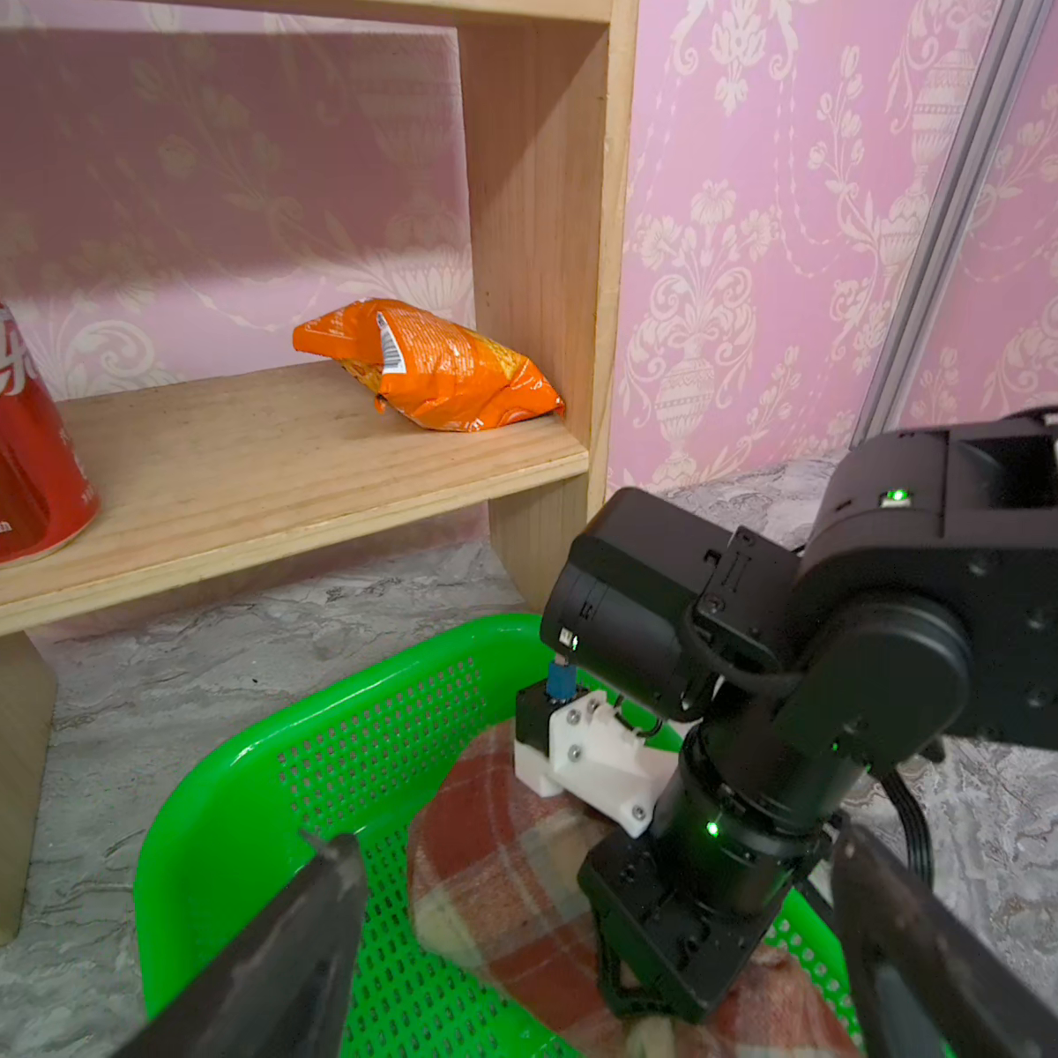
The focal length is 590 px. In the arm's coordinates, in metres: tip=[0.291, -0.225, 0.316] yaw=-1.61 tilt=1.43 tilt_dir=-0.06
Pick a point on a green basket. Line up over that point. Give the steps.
Green basket: pixel (339, 765)
Where the gripper would land: below the picture
Error right in the picture: about -0.139 m
Error up in the picture: about 0.168 m
Picture right, in the arm's axes = (cos(yaw), sin(yaw)) = (cos(-1.61), sin(-1.61)) = (-0.039, -0.999)
Picture up, in the arm's axes = (-sin(yaw), cos(yaw)) = (0.999, -0.039)
Move = error right * picture right + error up * picture up = -0.139 * (-0.039, -0.999) + 0.168 * (0.999, -0.039) = (0.173, 0.132) m
New position = tip + move = (0.291, -0.225) + (0.173, 0.132) = (0.464, -0.093) m
Length of the move = sqrt(0.173^2 + 0.132^2) = 0.218 m
Lined up before the move (within 0.02 m)? 0.218 >= 0.02, so no
